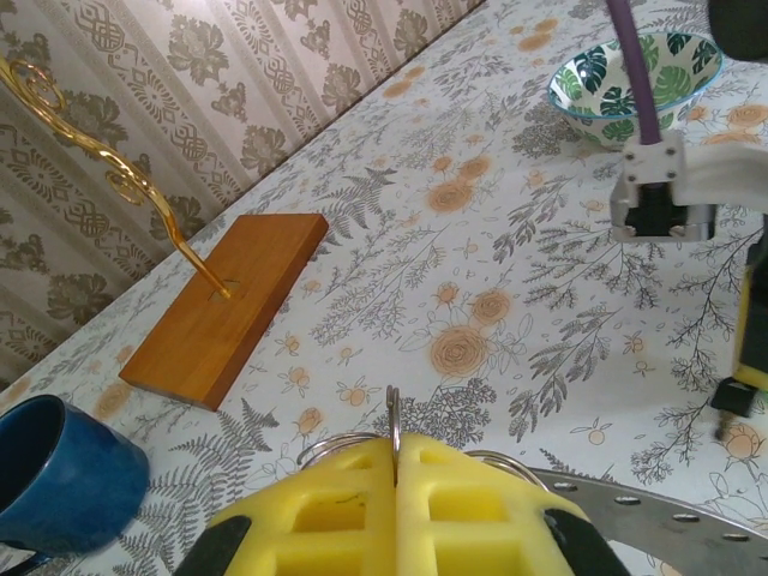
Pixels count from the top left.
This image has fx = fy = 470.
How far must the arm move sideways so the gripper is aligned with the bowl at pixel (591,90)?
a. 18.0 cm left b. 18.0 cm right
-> b.
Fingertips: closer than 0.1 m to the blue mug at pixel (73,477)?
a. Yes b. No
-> b.
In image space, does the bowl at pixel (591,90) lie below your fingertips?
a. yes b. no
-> b.
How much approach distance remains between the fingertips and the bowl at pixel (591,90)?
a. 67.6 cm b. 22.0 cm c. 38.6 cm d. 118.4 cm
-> c.
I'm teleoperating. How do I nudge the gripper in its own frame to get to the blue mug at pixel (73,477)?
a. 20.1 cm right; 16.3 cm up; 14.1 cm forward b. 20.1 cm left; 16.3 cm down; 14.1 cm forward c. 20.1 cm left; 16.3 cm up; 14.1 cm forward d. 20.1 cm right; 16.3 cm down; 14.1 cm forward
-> b.
